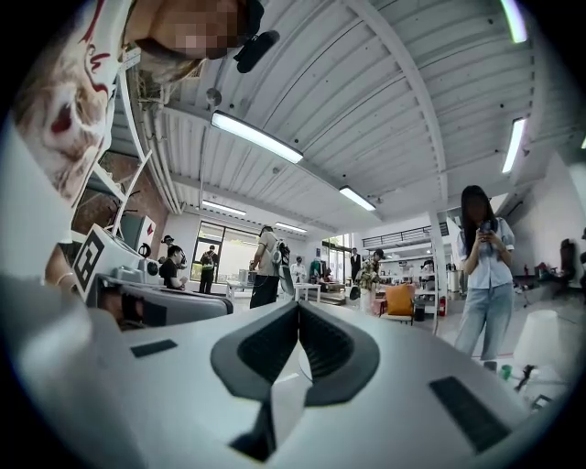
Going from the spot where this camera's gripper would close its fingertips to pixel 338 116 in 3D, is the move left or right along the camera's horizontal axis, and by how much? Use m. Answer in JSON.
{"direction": "right", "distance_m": 0.537}

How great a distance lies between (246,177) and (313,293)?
457.3 centimetres

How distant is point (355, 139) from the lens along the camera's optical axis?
1775mm

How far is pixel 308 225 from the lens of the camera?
5221mm

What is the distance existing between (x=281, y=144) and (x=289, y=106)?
51.9 cm

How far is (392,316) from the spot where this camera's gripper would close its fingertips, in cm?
229.7

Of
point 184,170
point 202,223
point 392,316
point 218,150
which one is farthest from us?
point 202,223

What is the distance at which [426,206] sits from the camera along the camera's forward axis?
3.03 metres

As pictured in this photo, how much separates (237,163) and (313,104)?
175.6cm

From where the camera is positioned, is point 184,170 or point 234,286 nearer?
point 234,286

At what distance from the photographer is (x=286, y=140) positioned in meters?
1.92

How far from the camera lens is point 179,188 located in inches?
125.83

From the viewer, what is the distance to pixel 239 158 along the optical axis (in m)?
2.28

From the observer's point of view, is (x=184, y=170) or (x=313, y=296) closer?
(x=184, y=170)

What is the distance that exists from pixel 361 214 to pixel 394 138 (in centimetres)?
277.5

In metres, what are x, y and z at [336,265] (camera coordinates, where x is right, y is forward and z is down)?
(1.735, 6.026, 1.409)

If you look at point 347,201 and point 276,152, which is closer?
point 276,152

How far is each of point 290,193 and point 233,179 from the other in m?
1.40

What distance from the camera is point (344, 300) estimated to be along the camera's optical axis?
459.8 cm

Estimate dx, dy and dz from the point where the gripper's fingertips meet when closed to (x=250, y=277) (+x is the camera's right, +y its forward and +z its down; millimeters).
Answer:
(-762, 2023, 649)

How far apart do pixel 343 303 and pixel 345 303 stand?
3.36 inches

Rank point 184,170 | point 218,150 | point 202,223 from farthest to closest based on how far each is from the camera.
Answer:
1. point 202,223
2. point 184,170
3. point 218,150

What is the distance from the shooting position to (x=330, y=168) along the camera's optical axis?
2429 mm

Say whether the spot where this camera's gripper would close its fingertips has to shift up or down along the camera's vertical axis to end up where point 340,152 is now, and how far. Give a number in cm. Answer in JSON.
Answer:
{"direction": "up", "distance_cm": 139.9}

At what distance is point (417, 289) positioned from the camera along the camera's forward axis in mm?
2680

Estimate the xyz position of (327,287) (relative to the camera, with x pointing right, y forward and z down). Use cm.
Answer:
(128.6, 576.5, 232.9)

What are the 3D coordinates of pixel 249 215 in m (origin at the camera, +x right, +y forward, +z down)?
(-1.800, 4.981, -0.676)
